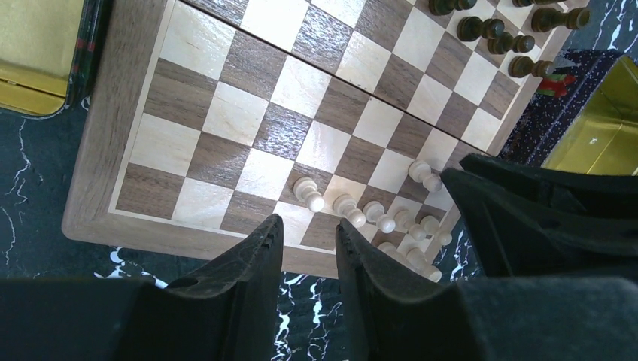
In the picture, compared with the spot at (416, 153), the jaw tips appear lower.
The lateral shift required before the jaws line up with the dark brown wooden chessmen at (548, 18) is 0.17 metres right.
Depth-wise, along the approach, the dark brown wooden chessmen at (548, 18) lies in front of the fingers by 0.15 metres.
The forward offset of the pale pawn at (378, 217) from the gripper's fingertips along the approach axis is 0.05 metres.
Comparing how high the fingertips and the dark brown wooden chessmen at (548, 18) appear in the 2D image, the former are lower.
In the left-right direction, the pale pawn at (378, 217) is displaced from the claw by 0.05 metres right.
